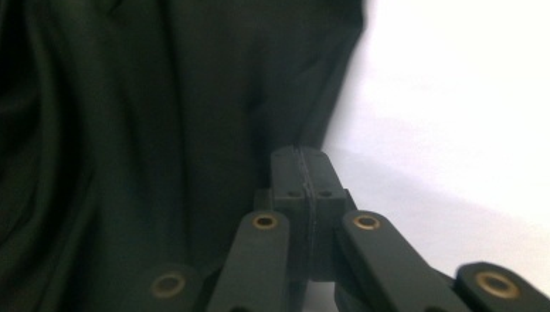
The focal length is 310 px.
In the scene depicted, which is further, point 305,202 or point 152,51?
point 152,51

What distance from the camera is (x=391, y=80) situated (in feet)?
0.489

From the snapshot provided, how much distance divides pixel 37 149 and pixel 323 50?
0.460 ft

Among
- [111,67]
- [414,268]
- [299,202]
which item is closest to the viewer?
[414,268]

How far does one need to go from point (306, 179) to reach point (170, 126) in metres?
0.081

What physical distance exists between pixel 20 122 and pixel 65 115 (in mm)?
22

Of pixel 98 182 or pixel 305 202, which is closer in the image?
pixel 305 202

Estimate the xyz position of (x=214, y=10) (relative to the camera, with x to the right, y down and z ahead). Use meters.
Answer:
(-0.032, -0.077, 0.161)

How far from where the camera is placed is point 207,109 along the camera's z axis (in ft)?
0.456

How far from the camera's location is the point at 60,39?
155 mm

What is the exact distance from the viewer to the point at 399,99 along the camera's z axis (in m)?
0.146

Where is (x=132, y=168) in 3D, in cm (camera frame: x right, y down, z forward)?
(-6.0, 0.5, 12.9)

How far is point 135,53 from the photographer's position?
15.3 centimetres

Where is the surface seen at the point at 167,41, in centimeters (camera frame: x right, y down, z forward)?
(-5.6, -5.9, 15.8)

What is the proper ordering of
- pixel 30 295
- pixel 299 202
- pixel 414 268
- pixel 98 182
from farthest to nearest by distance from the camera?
1. pixel 98 182
2. pixel 30 295
3. pixel 299 202
4. pixel 414 268

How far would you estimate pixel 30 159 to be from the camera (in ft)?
0.440

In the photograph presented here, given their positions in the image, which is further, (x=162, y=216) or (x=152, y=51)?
(x=152, y=51)

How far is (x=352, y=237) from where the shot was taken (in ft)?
0.215

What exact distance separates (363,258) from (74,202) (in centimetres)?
12.1

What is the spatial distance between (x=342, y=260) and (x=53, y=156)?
123mm

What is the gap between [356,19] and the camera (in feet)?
0.526

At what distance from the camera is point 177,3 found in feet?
0.533

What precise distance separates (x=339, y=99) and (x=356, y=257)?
0.091 m
